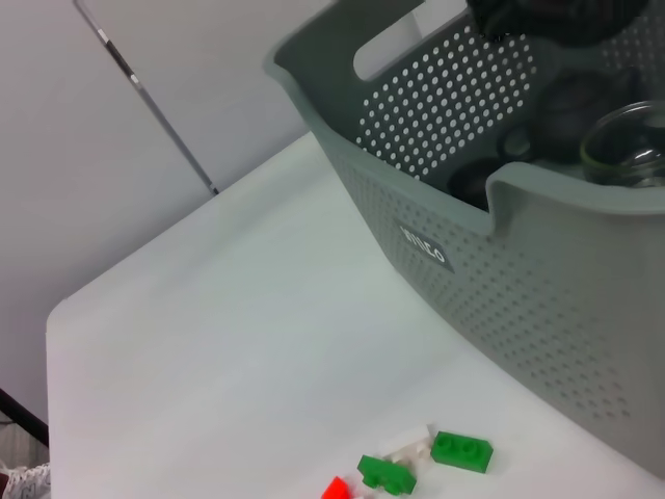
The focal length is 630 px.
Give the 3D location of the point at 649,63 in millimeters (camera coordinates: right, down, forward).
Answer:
(234, -142, 479)

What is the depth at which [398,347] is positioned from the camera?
1.472 feet

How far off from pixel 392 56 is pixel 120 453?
56.7 centimetres

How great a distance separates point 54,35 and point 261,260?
32.2cm

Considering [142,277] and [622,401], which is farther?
[142,277]

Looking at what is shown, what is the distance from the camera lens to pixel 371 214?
0.43 m

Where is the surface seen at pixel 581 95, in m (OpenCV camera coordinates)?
(0.183, -0.119, 0.480)

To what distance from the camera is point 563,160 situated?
0.50 metres

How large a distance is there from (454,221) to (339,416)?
0.691 ft

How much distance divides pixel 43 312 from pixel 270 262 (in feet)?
1.21

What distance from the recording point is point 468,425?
14.81 inches

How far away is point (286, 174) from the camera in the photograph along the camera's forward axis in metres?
0.73

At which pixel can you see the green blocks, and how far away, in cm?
(462, 450), 35.3 cm

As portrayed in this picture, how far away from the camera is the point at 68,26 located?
66.2cm

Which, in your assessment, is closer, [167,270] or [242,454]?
[242,454]

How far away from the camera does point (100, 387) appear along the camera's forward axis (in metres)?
0.59

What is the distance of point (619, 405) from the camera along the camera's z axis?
273 millimetres

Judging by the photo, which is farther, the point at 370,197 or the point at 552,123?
the point at 552,123
